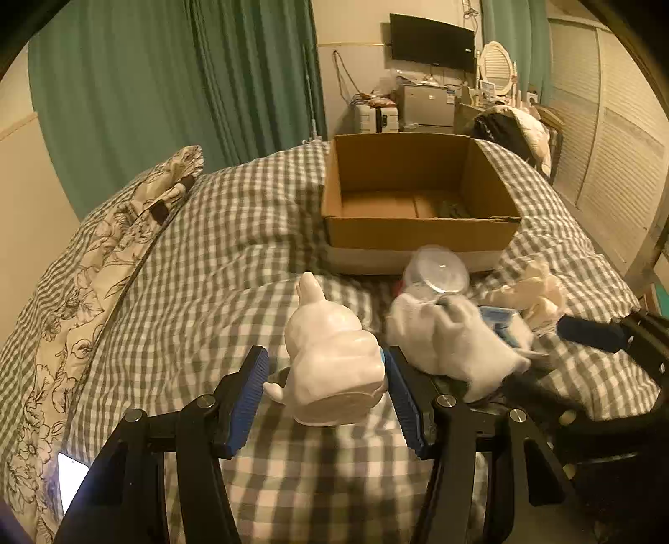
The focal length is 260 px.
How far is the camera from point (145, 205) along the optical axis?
0.42 m

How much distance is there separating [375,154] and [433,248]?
0.652ft

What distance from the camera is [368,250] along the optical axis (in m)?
0.26

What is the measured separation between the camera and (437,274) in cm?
22.0

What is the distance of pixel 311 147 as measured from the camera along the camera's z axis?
461 millimetres

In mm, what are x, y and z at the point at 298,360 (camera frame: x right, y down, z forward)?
(-11, 31, 105)

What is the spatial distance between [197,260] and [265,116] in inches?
78.31

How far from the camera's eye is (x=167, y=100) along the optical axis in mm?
1020

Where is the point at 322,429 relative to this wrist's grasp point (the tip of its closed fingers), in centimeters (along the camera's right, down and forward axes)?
(-0.1, 5.1, 0.7)

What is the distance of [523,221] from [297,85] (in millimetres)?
2062

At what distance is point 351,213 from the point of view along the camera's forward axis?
38.3 cm

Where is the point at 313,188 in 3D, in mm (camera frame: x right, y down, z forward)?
(-17, -155, 390)

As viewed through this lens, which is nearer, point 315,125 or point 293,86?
point 293,86

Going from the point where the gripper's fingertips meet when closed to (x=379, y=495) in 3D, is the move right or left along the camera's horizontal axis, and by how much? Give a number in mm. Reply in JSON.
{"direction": "right", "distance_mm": 31}

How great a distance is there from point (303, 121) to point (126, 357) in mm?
2147

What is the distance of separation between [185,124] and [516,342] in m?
1.91

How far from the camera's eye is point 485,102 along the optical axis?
1.34 m

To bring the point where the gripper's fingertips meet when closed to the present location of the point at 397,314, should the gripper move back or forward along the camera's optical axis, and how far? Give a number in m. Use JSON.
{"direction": "forward", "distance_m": 0.066}

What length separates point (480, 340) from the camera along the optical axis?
0.16m

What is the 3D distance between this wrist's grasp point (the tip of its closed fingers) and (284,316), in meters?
0.09

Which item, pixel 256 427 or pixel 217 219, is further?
pixel 217 219

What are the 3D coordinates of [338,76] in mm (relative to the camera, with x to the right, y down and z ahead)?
(110, -1628, 1507)

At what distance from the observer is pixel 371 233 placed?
241mm

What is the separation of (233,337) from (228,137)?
2.20m

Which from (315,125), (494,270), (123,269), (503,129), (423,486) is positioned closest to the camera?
(423,486)

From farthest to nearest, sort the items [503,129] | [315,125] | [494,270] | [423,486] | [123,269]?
[315,125] → [503,129] → [123,269] → [494,270] → [423,486]

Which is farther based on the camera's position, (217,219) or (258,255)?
(217,219)
